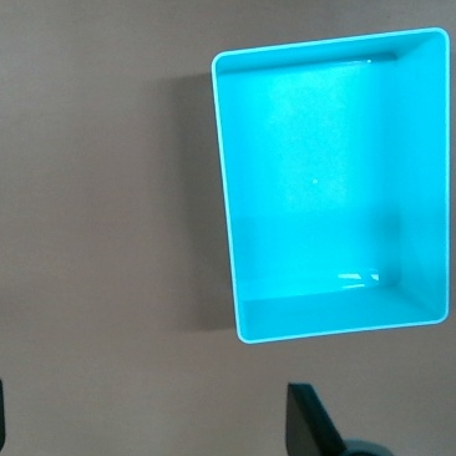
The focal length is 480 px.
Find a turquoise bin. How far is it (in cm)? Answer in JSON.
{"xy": [439, 165], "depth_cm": 52.1}
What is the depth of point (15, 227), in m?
0.63
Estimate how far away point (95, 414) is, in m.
0.68
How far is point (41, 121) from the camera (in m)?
0.60
